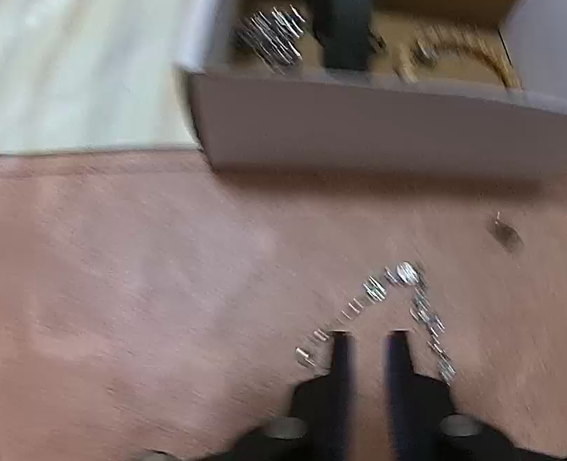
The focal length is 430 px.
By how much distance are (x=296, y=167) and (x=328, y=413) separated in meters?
0.127

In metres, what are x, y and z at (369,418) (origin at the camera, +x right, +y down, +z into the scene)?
(0.033, 0.077, 0.160)

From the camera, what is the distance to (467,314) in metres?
0.175

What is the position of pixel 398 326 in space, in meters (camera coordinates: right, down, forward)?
(0.048, 0.041, 0.172)

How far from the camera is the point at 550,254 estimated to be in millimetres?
185

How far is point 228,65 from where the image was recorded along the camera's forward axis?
19.7 centimetres

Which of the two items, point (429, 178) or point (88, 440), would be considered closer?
point (88, 440)

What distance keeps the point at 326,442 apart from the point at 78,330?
0.134 metres

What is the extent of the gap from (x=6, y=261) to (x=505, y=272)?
237 mm

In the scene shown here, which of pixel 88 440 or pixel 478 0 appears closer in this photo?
pixel 88 440

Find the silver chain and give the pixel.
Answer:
(406,273)

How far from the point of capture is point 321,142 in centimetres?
16.5

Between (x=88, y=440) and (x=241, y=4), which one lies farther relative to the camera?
(x=241, y=4)

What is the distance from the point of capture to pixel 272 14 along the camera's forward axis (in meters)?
0.216

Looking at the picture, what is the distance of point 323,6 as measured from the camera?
199mm

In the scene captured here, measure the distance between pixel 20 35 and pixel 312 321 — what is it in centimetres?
24.4

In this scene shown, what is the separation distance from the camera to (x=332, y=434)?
0.073 metres

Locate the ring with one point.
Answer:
[499, 221]

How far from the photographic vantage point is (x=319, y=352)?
0.554 ft
